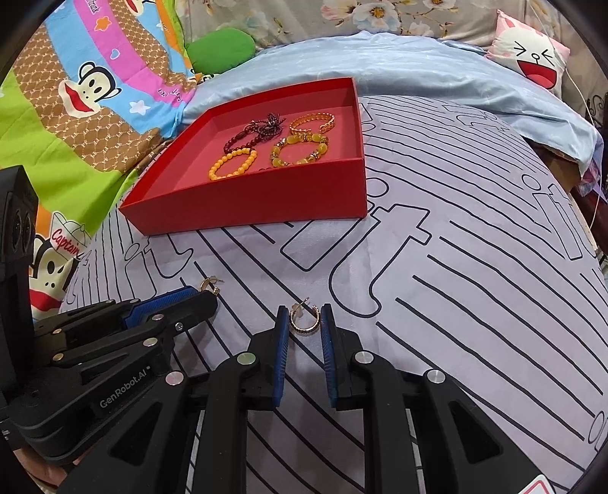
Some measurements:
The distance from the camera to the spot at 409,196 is 16.9 cm.
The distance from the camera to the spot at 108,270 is 21.5 cm.
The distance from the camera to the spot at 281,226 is 17.9 cm.
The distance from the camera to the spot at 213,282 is 16.6 cm.
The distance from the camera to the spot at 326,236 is 16.4 cm.
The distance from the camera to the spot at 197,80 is 69.7 cm.
